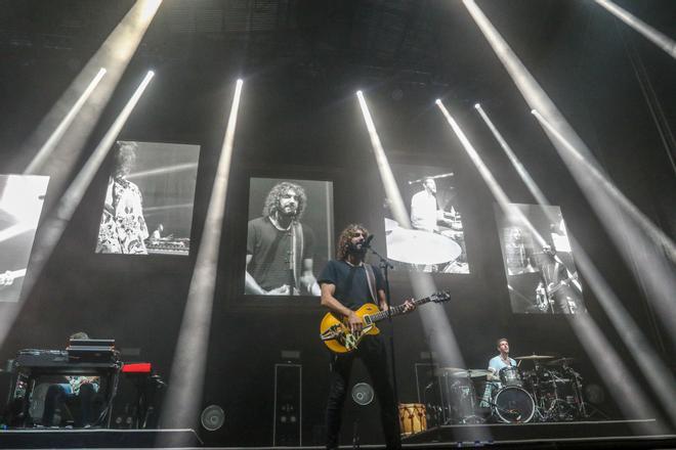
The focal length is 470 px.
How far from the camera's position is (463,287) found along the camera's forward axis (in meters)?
6.70

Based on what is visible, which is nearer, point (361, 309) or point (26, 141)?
point (361, 309)

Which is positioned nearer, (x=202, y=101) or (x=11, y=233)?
(x=11, y=233)

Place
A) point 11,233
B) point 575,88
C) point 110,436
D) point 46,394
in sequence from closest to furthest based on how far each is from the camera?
point 110,436
point 46,394
point 11,233
point 575,88

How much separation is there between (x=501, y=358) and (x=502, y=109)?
13.3ft

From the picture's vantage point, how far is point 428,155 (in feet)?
24.2

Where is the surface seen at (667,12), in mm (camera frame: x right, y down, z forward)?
(3470, -2239, 4918)

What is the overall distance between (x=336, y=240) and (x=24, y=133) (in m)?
4.52

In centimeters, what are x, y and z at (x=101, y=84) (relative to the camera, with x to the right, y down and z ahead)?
(-335, -200, 662)

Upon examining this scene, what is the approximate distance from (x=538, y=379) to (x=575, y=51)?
14.8 ft

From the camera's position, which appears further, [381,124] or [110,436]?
[381,124]

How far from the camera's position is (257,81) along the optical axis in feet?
23.1

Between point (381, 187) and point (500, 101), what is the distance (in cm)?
250

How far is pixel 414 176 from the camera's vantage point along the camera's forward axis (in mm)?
7137

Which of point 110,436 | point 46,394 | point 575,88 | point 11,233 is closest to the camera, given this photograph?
point 110,436

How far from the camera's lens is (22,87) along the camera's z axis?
659 centimetres

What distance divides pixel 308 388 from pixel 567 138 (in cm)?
535

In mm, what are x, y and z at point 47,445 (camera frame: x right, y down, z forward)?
(-1838, 1397, 2955)

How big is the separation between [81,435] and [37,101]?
5.38 m

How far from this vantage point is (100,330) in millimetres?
5750

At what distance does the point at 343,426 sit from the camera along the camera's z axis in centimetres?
572

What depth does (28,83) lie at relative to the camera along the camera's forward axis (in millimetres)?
6613

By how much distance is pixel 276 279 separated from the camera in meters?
6.18
